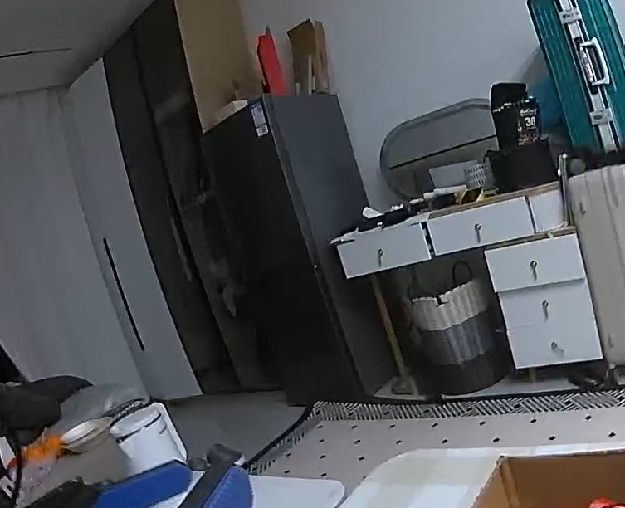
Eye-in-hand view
- Estimate how far from the lens the spot at pixel (x=100, y=473) is. Report lengths in m. Just the number.
= 1.21
- Which one is farther, camera-wise: the spot at pixel (x=243, y=450) or the spot at pixel (x=299, y=471)?
= spot at pixel (x=243, y=450)
- Measure the straight-line distance from the spot at pixel (x=243, y=450) to the spot at pixel (x=100, y=473). Report lengths in m. Just the number.
= 1.30
- which is nearer, the spot at pixel (x=63, y=393) or the spot at pixel (x=128, y=43)
= spot at pixel (x=63, y=393)
- Tell me the distance from the viewpoint to the spot at pixel (x=90, y=286). Report lengths in m. Just the number.
= 3.72
